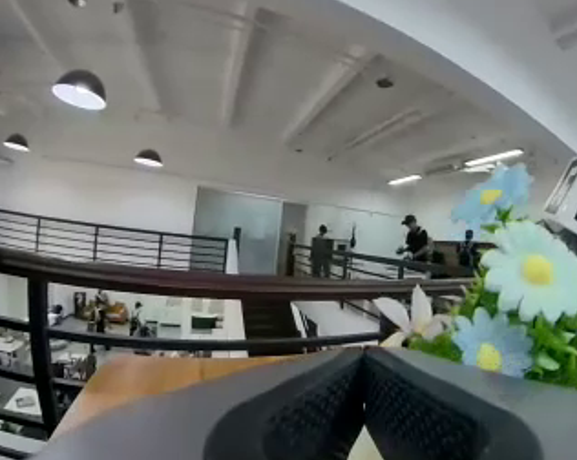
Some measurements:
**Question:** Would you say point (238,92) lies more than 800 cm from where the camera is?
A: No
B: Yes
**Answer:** A

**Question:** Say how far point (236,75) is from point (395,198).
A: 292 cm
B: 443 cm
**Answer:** B

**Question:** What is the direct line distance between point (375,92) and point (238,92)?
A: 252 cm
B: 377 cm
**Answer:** A

